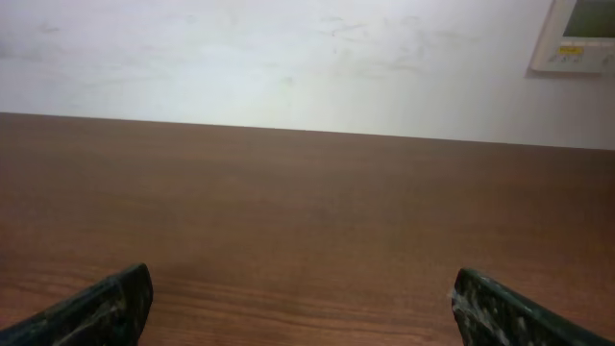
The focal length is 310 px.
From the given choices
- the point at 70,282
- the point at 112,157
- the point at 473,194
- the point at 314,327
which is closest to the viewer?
the point at 314,327

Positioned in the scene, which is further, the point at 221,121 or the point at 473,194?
the point at 221,121

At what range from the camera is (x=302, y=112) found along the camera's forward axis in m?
0.61

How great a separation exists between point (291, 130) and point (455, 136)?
320 millimetres

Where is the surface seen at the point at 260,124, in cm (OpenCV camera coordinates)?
(-8.9, -9.5, 63.0)

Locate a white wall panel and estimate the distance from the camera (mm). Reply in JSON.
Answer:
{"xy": [579, 35], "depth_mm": 490}

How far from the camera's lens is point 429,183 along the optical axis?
1.546 ft

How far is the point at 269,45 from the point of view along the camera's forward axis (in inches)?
21.84

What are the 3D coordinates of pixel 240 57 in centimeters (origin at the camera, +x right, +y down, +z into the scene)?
(-11.8, -20.9, 56.9)

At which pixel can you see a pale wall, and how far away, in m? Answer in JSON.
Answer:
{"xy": [287, 58], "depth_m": 0.562}

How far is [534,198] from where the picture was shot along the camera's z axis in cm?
44.4

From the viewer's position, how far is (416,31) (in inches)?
20.52

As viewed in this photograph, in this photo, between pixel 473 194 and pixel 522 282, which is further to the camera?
pixel 473 194

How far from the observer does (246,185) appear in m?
0.45

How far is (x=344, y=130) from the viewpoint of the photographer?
2.036ft

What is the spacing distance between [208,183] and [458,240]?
339 millimetres

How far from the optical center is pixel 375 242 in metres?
0.36

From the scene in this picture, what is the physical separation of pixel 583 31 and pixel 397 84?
28.9 cm

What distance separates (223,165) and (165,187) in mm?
95
